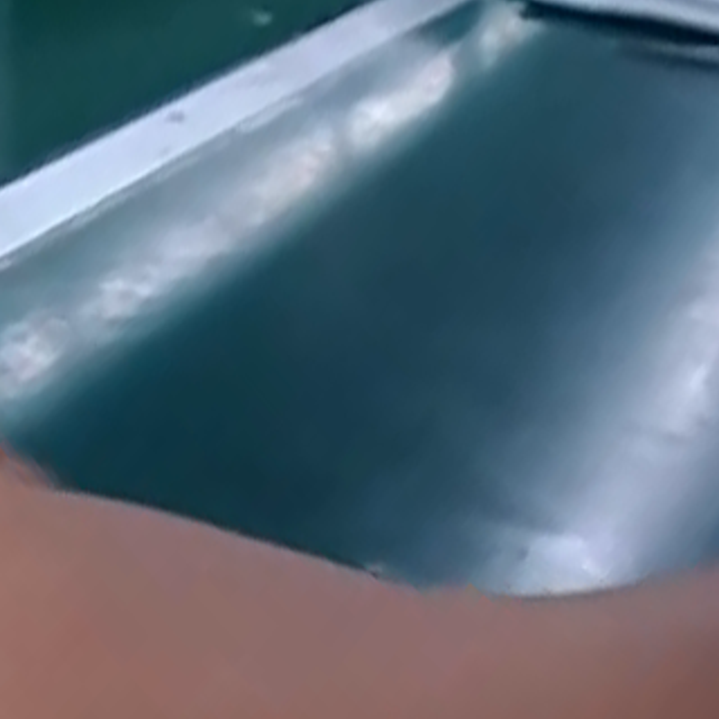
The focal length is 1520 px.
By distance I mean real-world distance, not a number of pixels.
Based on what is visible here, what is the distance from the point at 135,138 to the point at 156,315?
185mm

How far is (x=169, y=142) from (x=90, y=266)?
5.95 inches

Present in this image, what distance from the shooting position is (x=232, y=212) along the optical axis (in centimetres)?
67.2

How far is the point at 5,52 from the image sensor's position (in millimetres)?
1360

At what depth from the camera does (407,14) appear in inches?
49.75

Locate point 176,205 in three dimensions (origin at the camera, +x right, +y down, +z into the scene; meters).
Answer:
(-0.079, -0.066, 0.653)

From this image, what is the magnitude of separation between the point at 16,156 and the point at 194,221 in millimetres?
807

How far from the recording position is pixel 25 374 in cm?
51.6

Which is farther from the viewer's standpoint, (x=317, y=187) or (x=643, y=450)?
(x=317, y=187)

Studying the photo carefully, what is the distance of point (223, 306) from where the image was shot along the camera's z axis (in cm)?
59.7

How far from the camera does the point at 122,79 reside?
4.479ft

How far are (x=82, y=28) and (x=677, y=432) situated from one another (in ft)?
3.042

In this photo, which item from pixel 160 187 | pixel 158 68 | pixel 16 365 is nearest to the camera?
pixel 16 365

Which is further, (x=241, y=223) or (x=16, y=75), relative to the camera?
(x=16, y=75)

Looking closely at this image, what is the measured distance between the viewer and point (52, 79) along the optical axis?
1.373 m

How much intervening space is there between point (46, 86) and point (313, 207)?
0.725 metres

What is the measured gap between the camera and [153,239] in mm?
618

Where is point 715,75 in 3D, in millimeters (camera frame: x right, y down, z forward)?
(208, -167, 910)

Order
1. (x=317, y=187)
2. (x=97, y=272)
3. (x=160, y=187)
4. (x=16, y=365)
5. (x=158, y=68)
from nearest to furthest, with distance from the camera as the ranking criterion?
1. (x=16, y=365)
2. (x=97, y=272)
3. (x=160, y=187)
4. (x=317, y=187)
5. (x=158, y=68)

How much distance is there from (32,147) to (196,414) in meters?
0.901

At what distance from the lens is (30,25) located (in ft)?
4.428

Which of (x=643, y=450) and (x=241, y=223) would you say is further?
(x=241, y=223)

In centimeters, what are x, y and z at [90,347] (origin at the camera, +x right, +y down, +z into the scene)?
(-9.6, -0.4, 53.7)
